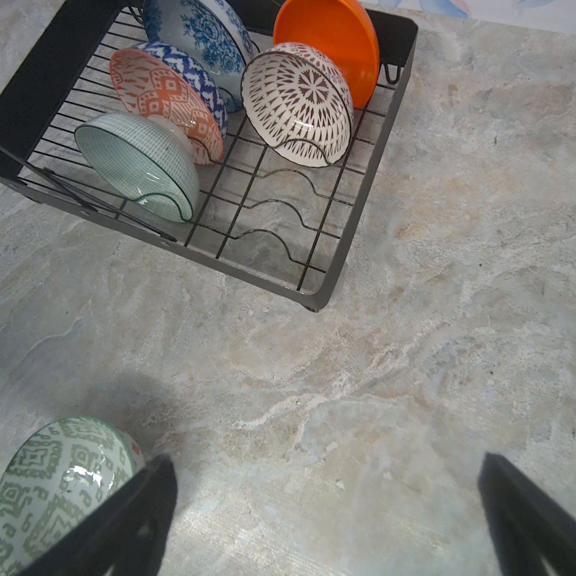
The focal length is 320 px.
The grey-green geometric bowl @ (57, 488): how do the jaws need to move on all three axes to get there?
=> 23.2 centimeters left; 18.4 centimeters down; 11.7 centimeters forward
